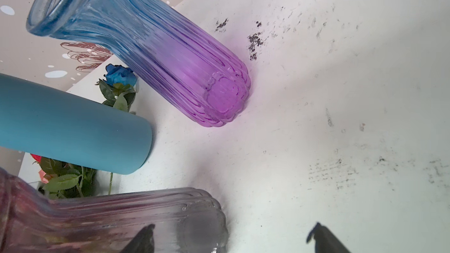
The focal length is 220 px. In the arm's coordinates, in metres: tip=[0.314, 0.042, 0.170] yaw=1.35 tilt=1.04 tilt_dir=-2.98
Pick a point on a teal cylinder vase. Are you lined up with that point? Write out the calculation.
Teal cylinder vase: pixel (54, 120)
Where the gripper would land if lowered straight down: (317, 230)
Error right in the image ≈ -0.260 m
Error up in the image ≈ 0.116 m
Image right, in the arm's axes = (cos(yaw), sin(yaw)) = (cos(1.35), sin(1.35)) = (0.219, 0.976)
Image up, in the arm's axes = (-sin(yaw), cos(yaw)) = (-0.976, 0.219)
Move = error right · image right + error up · image up = -0.260 · (0.219, 0.976) + 0.116 · (-0.976, 0.219) = (-0.170, -0.228) m
New position = tip + move = (0.314, 0.042) + (-0.170, -0.228) = (0.144, -0.186) m
Length of the move = √((-0.170)² + (-0.228)²) = 0.284 m
Lined up (within 0.02 m)? 0.284 ≥ 0.02, so no
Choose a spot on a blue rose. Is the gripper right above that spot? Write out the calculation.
Blue rose: pixel (120, 75)
Where the gripper would land if lowered straight down: (317, 230)
Error right in the image ≈ -0.336 m
Error up in the image ≈ 0.269 m
Image right, in the arm's axes = (cos(yaw), sin(yaw)) = (cos(1.35), sin(1.35)) = (0.219, 0.976)
Image up, in the arm's axes = (-sin(yaw), cos(yaw)) = (-0.976, 0.219)
Move = error right · image right + error up · image up = -0.336 · (0.219, 0.976) + 0.269 · (-0.976, 0.219) = (-0.336, -0.269) m
New position = tip + move = (0.314, 0.042) + (-0.336, -0.269) = (-0.022, -0.227) m
Length of the move = √((-0.336)² + (-0.269)²) = 0.430 m
Lined up (within 0.02 m)? 0.430 ≥ 0.02, so no
